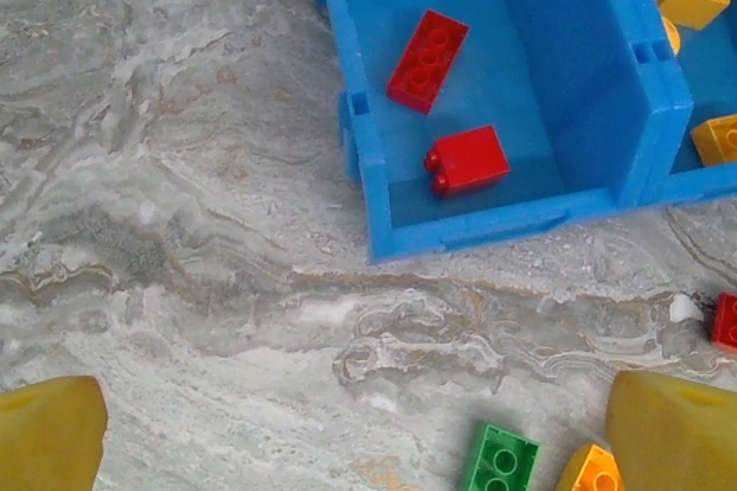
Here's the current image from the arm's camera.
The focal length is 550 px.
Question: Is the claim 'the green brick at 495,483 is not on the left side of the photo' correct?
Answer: yes

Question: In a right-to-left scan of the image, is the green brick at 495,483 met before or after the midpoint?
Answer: before

